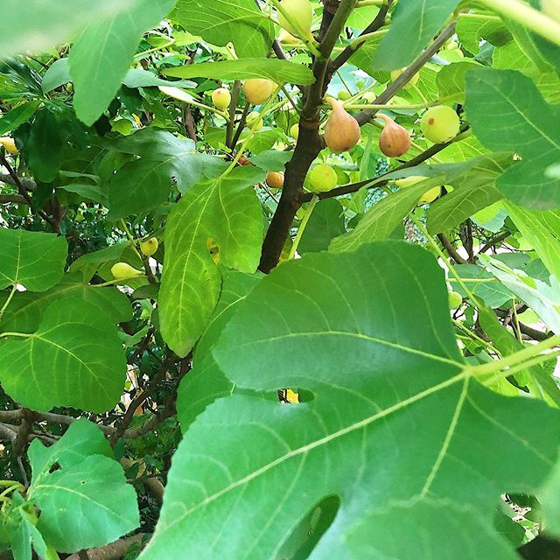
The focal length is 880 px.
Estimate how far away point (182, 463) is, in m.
0.55
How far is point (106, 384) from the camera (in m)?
0.91
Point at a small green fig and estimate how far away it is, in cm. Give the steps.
Position in the image: (440, 124)
Edge pixels: (422, 129), (458, 119)
Apparent size = sqrt((458 - 422)^2 + (129 - 119)^2) = 37 px
Actual size ≈ 3.5 cm
Depth = focal length * actual size / apparent size = 880 * 3.5 / 37 = 83.2 cm
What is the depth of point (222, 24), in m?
0.81
